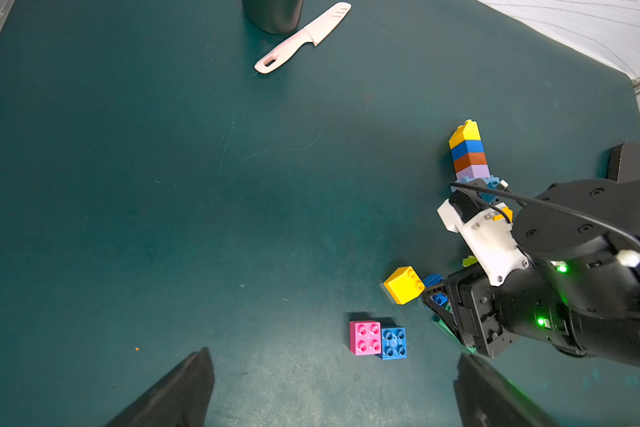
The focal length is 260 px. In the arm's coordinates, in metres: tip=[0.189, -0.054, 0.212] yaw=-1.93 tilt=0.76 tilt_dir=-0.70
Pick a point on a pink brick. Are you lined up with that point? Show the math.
Pink brick: pixel (366, 342)
Going straight down, the gripper lands at: (280, 318)
Gap right in the image: about 0.095 m
Gap up in the image: about -0.026 m
Image right, in the arm's axes = (cos(yaw), sin(yaw)) = (cos(-1.93), sin(-1.93)) = (-0.352, -0.936)
Image up, in the arm's axes = (-sin(yaw), cos(yaw)) = (0.936, -0.352)
Move = gap right * image right + gap up * image up = 0.095 * (-0.352, -0.936) + (-0.026) * (0.936, -0.352) = (-0.058, -0.080) m
New position = tip + move = (0.189, -0.054) + (-0.058, -0.080) = (0.131, -0.134) m
Distance to move = sqrt((-0.058)^2 + (-0.080)^2) = 0.099 m
Lined up (within 0.02 m)? 0.099 >= 0.02, so no
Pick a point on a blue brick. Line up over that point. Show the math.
Blue brick: pixel (394, 334)
Going straight down, the gripper lands at: (280, 318)
Gap right in the image: about 0.134 m
Gap up in the image: about -0.020 m
Image right, in the arm's axes = (cos(yaw), sin(yaw)) = (cos(-1.93), sin(-1.93)) = (-0.352, -0.936)
Image up, in the arm's axes = (-sin(yaw), cos(yaw)) = (0.936, -0.352)
Move = gap right * image right + gap up * image up = 0.134 * (-0.352, -0.936) + (-0.020) * (0.936, -0.352) = (-0.066, -0.118) m
New position = tip + move = (0.189, -0.054) + (-0.066, -0.118) = (0.123, -0.172) m
Distance to move = sqrt((-0.066)^2 + (-0.118)^2) = 0.135 m
Already lined up (within 0.02 m)? 0.135 >= 0.02, so no
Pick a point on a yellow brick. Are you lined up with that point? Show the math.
Yellow brick: pixel (404, 286)
Going straight down, the gripper lands at: (280, 318)
Gap right in the image: about 0.143 m
Gap up in the image: about 0.032 m
Image right, in the arm's axes = (cos(yaw), sin(yaw)) = (cos(-1.93), sin(-1.93)) = (-0.352, -0.936)
Image up, in the arm's axes = (-sin(yaw), cos(yaw)) = (0.936, -0.352)
Move = gap right * image right + gap up * image up = 0.143 * (-0.352, -0.936) + 0.032 * (0.936, -0.352) = (-0.020, -0.145) m
New position = tip + move = (0.189, -0.054) + (-0.020, -0.145) = (0.169, -0.199) m
Distance to move = sqrt((-0.020)^2 + (-0.145)^2) = 0.146 m
Lined up (within 0.02 m)? 0.146 >= 0.02, so no
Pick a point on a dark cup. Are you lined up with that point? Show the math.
Dark cup: pixel (273, 15)
Going straight down, the gripper lands at: (280, 318)
Gap right in the image: about -0.027 m
Gap up in the image: about 0.347 m
Image right, in the arm's axes = (cos(yaw), sin(yaw)) = (cos(-1.93), sin(-1.93)) = (-0.352, -0.936)
Image up, in the arm's axes = (-sin(yaw), cos(yaw)) = (0.936, -0.352)
Move = gap right * image right + gap up * image up = -0.027 * (-0.352, -0.936) + 0.347 * (0.936, -0.352) = (0.334, -0.097) m
New position = tip + move = (0.189, -0.054) + (0.334, -0.097) = (0.523, -0.151) m
Distance to move = sqrt(0.334^2 + (-0.097)^2) = 0.348 m
Lined up (within 0.02 m)? 0.348 >= 0.02, so no
